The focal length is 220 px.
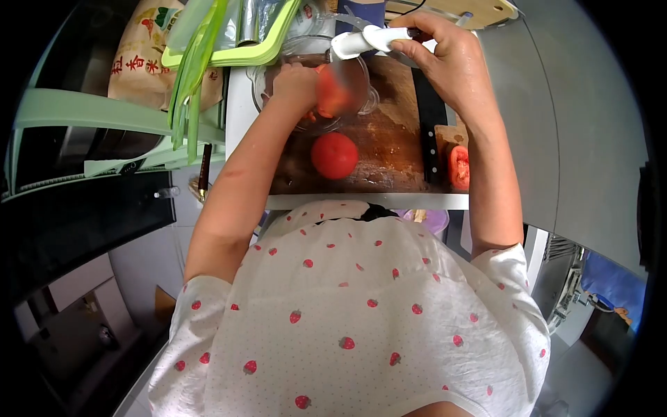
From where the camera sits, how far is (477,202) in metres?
0.212

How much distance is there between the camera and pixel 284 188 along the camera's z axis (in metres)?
0.420

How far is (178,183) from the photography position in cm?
119.3

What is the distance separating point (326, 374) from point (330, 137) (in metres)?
0.328

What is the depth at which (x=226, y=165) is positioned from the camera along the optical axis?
0.733ft

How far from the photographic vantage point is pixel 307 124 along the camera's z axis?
37.8cm

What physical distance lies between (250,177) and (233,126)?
0.268 metres

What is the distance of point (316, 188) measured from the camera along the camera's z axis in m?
0.419

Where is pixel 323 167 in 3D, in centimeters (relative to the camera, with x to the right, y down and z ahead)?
(-0.7, -8.2, 34.9)

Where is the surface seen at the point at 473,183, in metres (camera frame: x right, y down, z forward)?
(0.171, -0.040, 0.209)

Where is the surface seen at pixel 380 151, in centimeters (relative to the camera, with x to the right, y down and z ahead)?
(10.2, -12.8, 39.6)

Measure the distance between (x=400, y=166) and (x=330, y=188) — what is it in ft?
0.483

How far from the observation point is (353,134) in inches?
15.27

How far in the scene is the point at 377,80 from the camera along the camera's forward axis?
36.1 cm

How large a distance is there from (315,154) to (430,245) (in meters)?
0.233

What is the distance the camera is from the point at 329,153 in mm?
339
